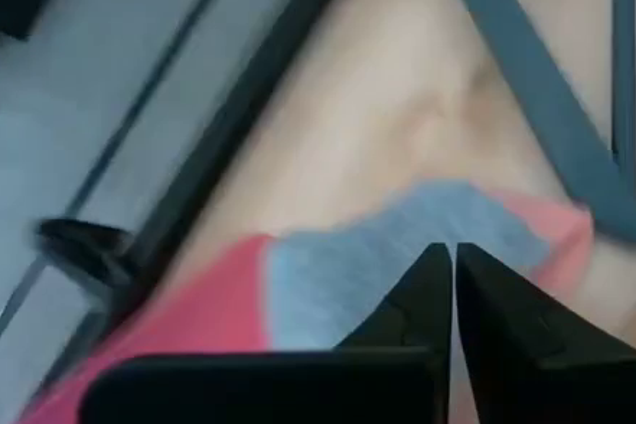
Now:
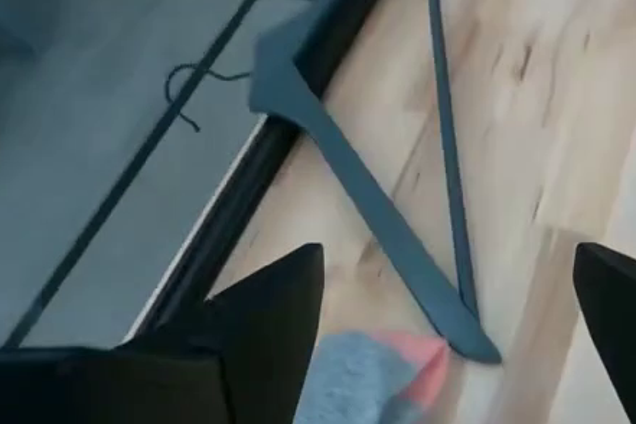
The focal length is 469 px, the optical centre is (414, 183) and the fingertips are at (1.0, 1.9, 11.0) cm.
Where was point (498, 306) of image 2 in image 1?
out of view
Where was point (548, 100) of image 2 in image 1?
out of view
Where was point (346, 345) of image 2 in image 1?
[451, 200]
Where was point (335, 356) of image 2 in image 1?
[434, 209]
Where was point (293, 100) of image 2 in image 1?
out of view
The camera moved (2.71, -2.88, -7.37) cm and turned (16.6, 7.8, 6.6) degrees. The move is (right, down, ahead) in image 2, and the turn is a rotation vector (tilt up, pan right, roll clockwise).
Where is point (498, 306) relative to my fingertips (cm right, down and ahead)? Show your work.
Same point in image 1: out of view, so can't triangulate
Depth: about 25.5 cm
Right of the camera = (x - centre x) * depth / focal length = (498 - 414) * 25.5 / 469 = 4.6 cm
Down from the camera = (y - centre y) * depth / focal length = (306 - 183) * 25.5 / 469 = 6.7 cm
Offset = (right, down, depth) - fingertips = (4.6, 6.7, 25.5) - (1.0, 1.9, 11.0) = (3.6, 4.8, 14.5) cm
Is that point where the fingertips would close? no
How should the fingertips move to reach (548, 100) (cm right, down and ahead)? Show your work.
Same point in image 1: out of view, so can't triangulate
Depth: about 30.9 cm
Right of the camera = (x - centre x) * depth / focal length = (548 - 414) * 30.9 / 469 = 8.8 cm
Down from the camera = (y - centre y) * depth / focal length = (100 - 183) * 30.9 / 469 = -5.5 cm
Offset = (right, down, depth) - fingertips = (8.8, -5.5, 30.9) - (1.0, 1.9, 11.0) = (7.8, -7.4, 19.9) cm
Is that point where the fingertips would close? no
